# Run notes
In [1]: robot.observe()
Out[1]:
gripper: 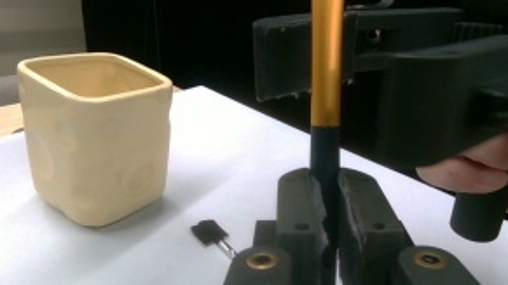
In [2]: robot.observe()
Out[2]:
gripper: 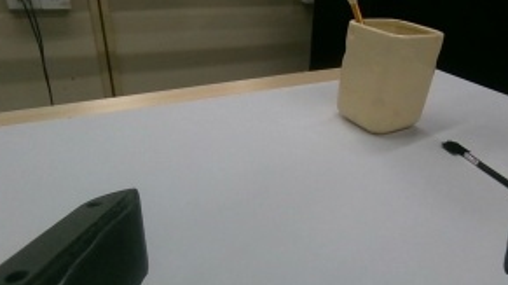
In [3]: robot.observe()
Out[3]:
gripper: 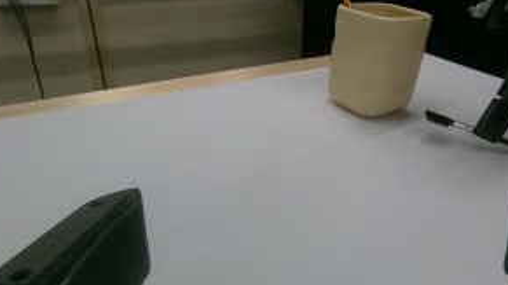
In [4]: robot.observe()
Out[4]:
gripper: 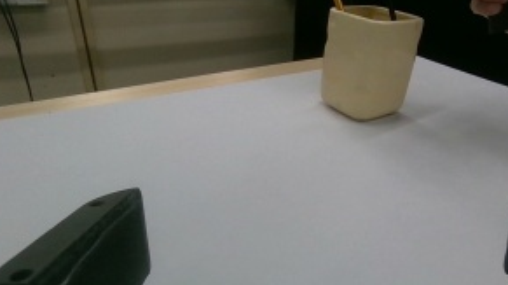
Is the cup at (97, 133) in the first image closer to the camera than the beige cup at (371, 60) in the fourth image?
yes

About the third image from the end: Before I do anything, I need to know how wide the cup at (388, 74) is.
10.0 centimeters

